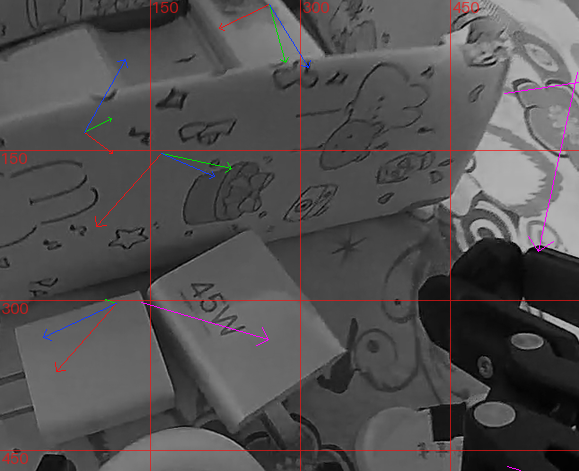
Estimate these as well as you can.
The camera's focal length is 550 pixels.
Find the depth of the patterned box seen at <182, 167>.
In this image, the depth of the patterned box seen at <182, 167> is roughly 0.153 m.
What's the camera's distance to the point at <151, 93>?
The point at <151, 93> lies at roughly 0.127 m from the camera.
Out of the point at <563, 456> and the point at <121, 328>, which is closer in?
When the point at <563, 456> and the point at <121, 328> are compared by distance to the camera, the closer is the point at <563, 456>.
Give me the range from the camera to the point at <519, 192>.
From the viewpoint of this photo, the point at <519, 192> is 0.275 m away.
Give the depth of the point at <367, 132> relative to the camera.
The distance from the camera to the point at <367, 132> is 0.171 m.
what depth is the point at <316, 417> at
The distance between the camera and the point at <316, 417> comes out to 0.194 m.
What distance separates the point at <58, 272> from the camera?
Along the camera's viewing axis, the point at <58, 272> is 0.176 m out.
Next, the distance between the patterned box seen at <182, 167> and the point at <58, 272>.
The straight-line distance between the patterned box seen at <182, 167> and the point at <58, 272> is 0.062 m.
